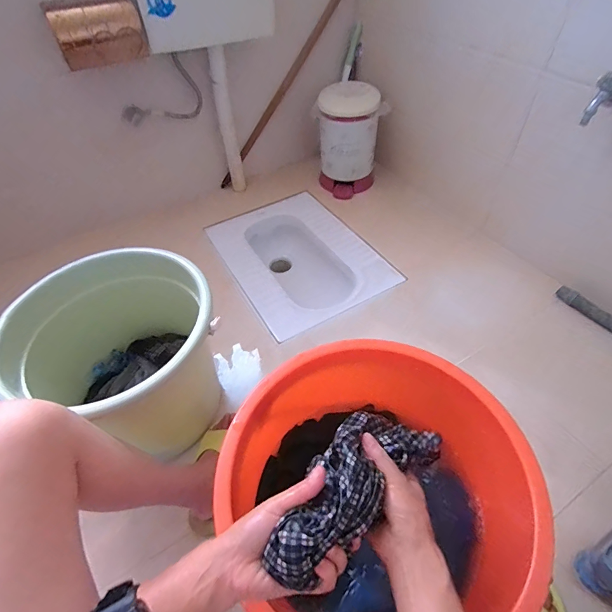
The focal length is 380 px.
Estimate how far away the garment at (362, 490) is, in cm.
34.7
